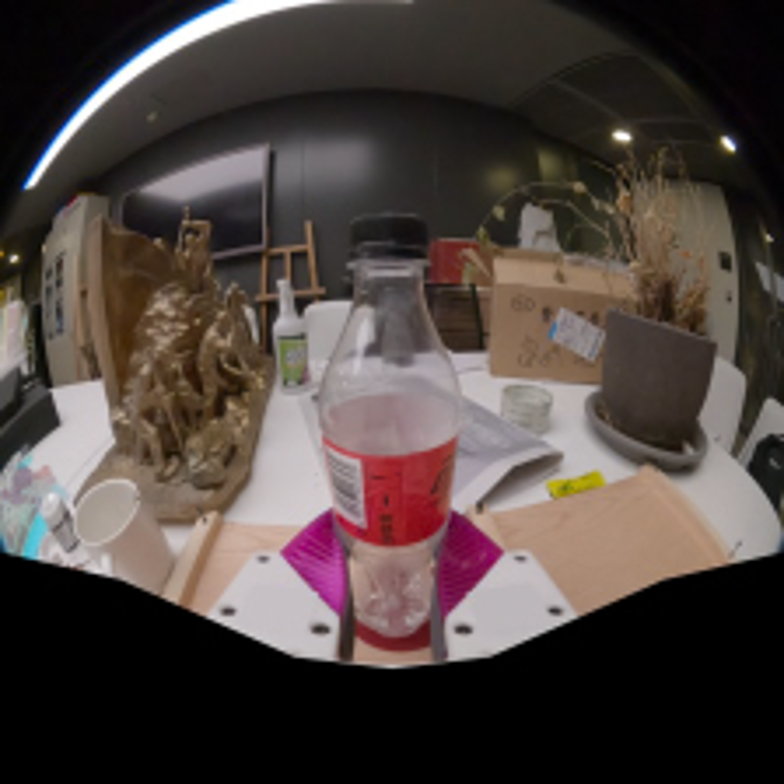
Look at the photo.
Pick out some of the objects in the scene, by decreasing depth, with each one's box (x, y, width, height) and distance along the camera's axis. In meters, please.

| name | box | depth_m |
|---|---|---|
| wooden easel | [256, 220, 70, 130] | 1.995 |
| cardboard box | [490, 248, 144, 137] | 0.578 |
| white spray bottle | [273, 280, 39, 112] | 0.545 |
| bronze figurine sculpture | [84, 210, 189, 308] | 0.305 |
| yellow marker | [546, 472, 60, 25] | 0.301 |
| wooden tray | [164, 466, 564, 199] | 0.214 |

